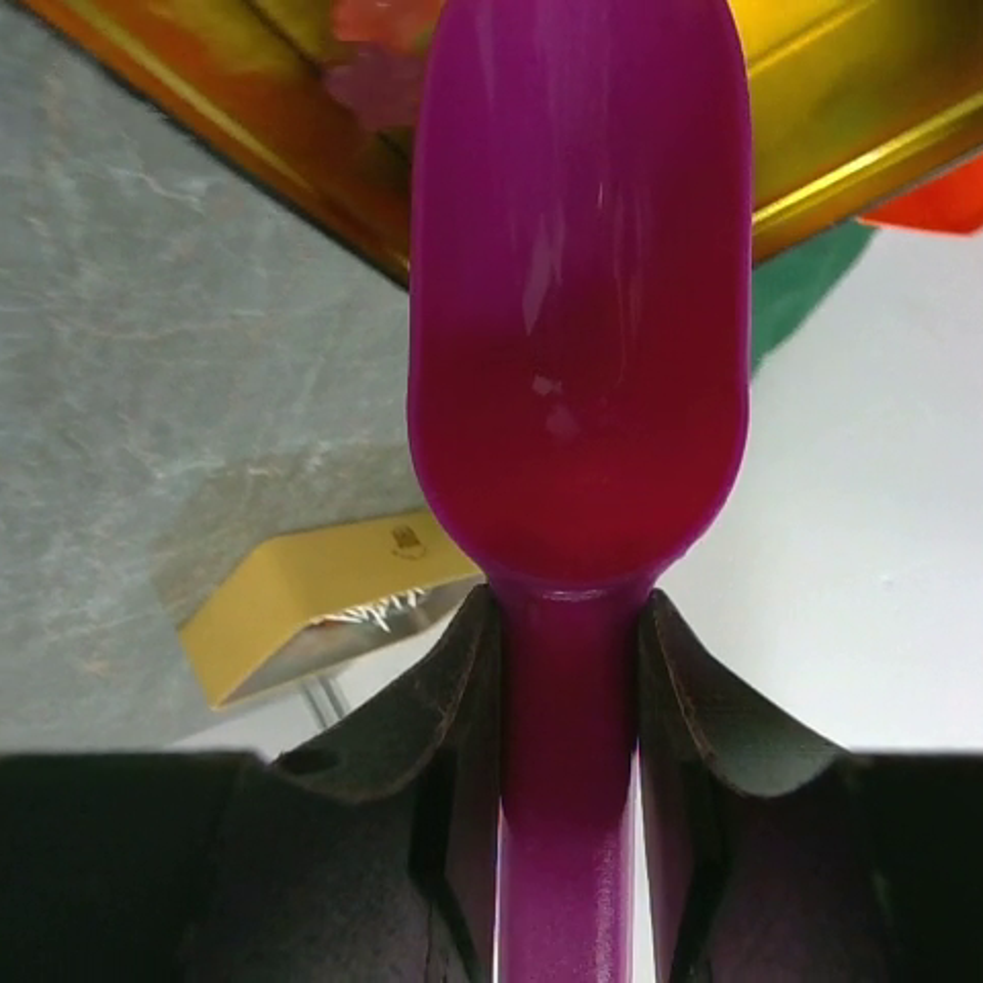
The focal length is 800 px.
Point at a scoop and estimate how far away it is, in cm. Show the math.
Pixel: (580, 250)
Opposite edges: (425, 487), (726, 493)
Span in the image = √((726 − 425)² + (493 − 487)²) = 301 px
True span ≈ 4.4 cm
Distance from the camera = focal length × true span / span in the image = 800 × 4.4 / 301 = 11.7 cm
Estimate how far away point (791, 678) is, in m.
0.592
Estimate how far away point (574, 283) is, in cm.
11.2
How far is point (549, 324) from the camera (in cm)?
11.2
